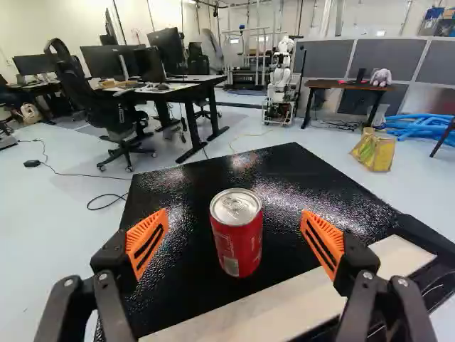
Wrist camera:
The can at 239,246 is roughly 53 mm across.
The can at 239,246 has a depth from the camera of 175 mm.
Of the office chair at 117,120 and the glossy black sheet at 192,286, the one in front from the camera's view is the glossy black sheet.
